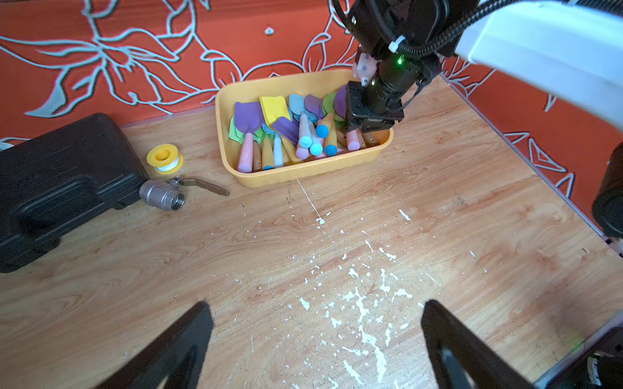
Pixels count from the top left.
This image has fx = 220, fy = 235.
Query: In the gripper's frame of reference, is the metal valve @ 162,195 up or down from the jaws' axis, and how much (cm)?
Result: Down: 9.7 centimeters
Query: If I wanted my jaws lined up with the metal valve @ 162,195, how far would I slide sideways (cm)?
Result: Left: 27.0 centimeters
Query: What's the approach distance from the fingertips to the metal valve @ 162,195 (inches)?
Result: Around 10.9 inches
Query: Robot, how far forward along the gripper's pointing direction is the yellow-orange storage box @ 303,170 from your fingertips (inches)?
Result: Around 13.3 inches
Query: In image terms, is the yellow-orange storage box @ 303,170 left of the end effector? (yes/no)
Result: Yes
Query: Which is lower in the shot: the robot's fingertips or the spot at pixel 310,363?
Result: The spot at pixel 310,363
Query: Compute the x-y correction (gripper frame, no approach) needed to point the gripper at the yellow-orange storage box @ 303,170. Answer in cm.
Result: Left: 2.2 centimeters, down: 7.7 centimeters
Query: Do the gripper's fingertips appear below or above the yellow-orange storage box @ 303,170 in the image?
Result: Below
